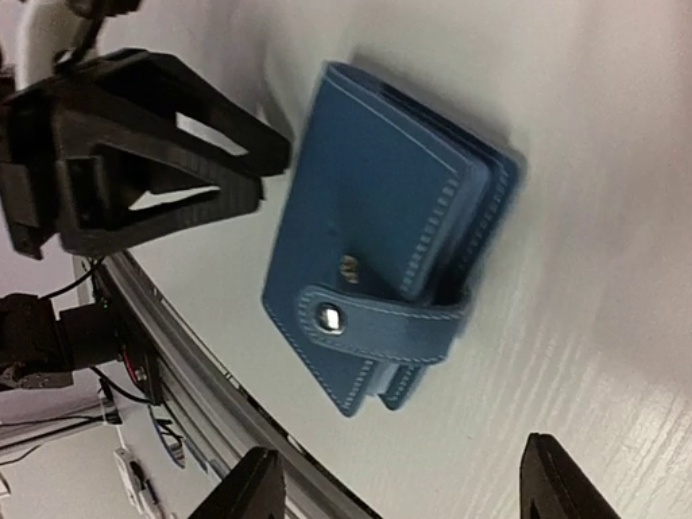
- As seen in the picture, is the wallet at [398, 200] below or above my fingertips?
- above
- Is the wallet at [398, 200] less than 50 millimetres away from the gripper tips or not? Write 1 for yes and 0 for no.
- 0
